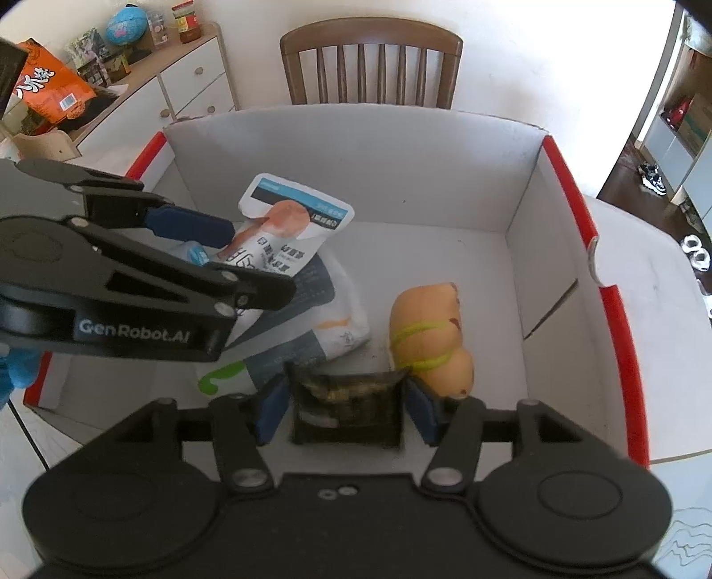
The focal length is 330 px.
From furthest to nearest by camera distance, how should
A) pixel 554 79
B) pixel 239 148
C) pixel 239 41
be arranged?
pixel 239 41, pixel 554 79, pixel 239 148

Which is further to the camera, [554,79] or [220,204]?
[554,79]

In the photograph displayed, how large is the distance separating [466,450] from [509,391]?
161 mm

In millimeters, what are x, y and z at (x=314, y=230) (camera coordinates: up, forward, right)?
(45, 199, -21)

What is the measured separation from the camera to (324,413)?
16.6 cm

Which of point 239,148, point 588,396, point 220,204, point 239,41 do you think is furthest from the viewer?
point 239,41

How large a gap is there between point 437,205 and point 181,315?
215 millimetres

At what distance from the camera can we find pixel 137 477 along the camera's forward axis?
0.159 feet

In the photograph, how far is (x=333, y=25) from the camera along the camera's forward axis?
0.597 m

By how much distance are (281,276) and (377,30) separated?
2.697 feet

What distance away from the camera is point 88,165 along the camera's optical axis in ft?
1.255

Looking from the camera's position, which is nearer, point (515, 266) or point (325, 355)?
point (325, 355)

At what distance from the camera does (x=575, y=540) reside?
3.4 cm

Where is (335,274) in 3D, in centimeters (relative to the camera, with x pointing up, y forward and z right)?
(1.9, 20.7, -0.9)

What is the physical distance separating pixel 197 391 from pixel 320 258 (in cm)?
12.5

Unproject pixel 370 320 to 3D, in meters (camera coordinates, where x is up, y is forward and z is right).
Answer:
(-0.011, 0.230, 0.015)

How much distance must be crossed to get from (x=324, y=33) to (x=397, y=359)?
822 mm

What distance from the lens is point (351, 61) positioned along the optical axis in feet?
2.349

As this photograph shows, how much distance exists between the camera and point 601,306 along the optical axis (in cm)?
12.2

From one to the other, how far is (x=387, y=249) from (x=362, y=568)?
0.784ft

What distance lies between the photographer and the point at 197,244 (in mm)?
169

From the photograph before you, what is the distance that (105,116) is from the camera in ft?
1.460

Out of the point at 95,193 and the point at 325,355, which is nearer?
the point at 95,193
